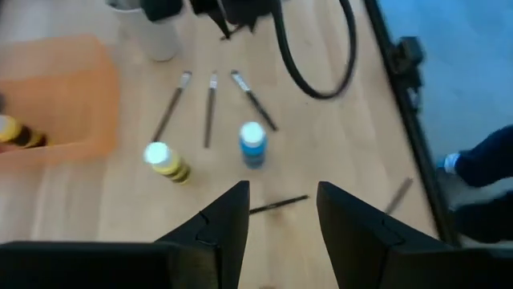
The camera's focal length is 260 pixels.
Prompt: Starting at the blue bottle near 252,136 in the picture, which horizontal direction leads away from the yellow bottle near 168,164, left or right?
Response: Right.

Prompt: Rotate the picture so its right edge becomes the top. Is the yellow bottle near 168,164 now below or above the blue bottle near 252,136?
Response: Below.

